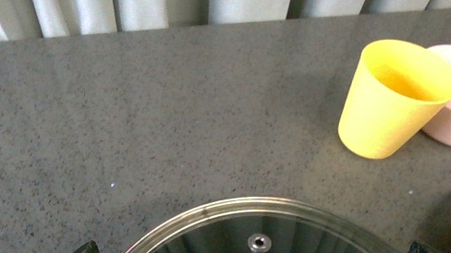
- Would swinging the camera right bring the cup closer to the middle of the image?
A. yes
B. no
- A
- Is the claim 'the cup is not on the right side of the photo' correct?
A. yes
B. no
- B
